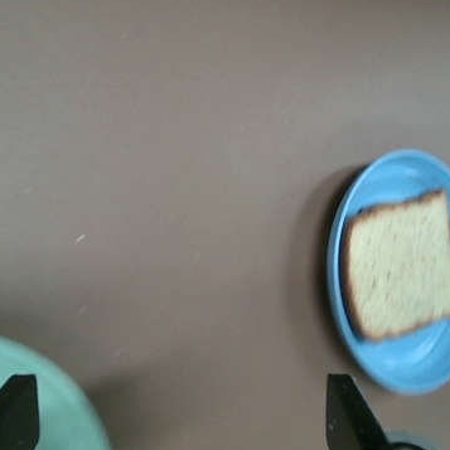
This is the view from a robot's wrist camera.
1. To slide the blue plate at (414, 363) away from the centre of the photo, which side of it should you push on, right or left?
Left
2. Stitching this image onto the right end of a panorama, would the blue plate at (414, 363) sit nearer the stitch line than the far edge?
No
